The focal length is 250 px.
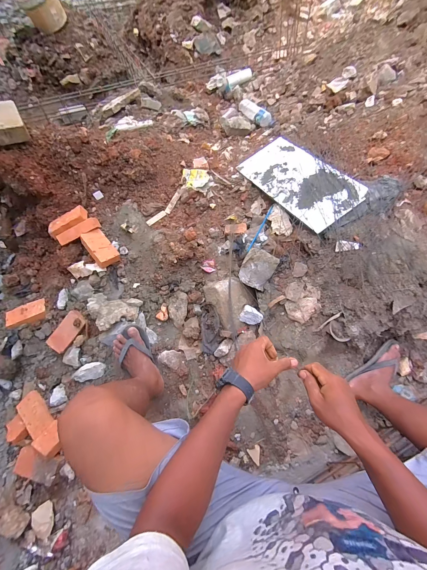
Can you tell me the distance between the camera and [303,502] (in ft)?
1.223

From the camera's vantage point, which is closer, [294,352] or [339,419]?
[339,419]

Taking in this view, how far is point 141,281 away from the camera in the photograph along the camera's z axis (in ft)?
3.159

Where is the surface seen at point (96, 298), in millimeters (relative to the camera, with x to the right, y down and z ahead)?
(-423, 48, 890)

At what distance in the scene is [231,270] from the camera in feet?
3.085

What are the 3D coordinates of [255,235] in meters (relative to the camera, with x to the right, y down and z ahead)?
(0.161, -0.189, 0.949)

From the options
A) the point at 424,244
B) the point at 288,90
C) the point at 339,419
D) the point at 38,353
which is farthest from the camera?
the point at 288,90

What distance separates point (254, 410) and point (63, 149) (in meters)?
1.286

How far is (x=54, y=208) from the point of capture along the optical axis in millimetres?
1081

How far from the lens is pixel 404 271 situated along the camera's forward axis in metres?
0.740

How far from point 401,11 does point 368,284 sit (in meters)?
1.727

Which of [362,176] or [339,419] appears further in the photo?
[362,176]

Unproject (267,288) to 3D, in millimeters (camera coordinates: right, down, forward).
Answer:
(201, 11, 917)

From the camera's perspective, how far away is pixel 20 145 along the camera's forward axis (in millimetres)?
1015

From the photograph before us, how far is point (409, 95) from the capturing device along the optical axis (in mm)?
1118

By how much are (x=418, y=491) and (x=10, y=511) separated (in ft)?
3.780

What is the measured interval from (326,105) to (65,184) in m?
1.322

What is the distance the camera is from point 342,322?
31.48 inches

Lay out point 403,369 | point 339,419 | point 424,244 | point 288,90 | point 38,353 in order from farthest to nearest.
point 288,90
point 38,353
point 403,369
point 424,244
point 339,419

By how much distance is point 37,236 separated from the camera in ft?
3.801

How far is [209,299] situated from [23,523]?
93.5cm

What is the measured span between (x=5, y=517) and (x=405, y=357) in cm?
148.1

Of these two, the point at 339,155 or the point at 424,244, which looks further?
the point at 339,155
